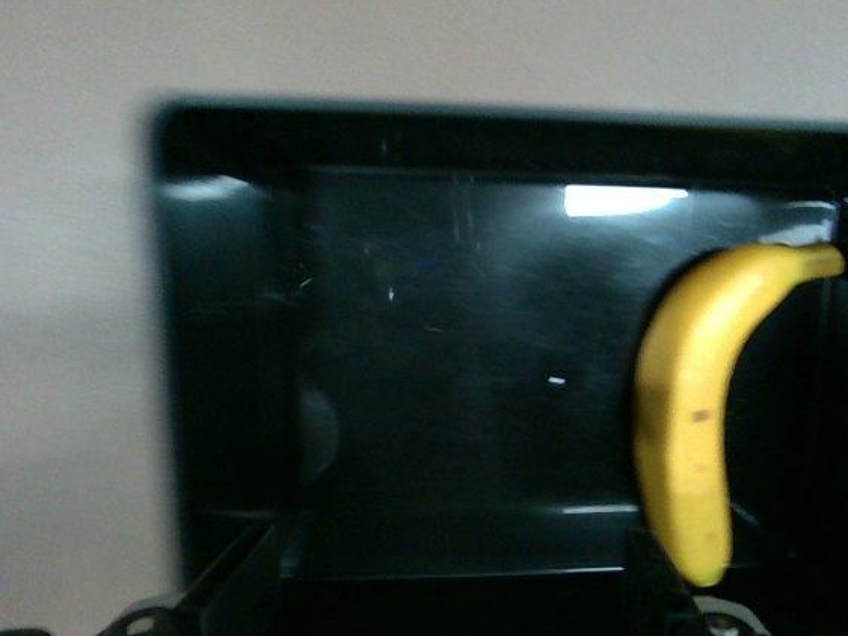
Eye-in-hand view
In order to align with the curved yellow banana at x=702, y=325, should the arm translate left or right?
Right, I think.
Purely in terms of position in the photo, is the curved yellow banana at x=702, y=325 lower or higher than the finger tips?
In the photo, the curved yellow banana at x=702, y=325 appears higher than the finger tips.
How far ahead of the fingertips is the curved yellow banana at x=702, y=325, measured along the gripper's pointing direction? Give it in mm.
That'd be 117 millimetres.
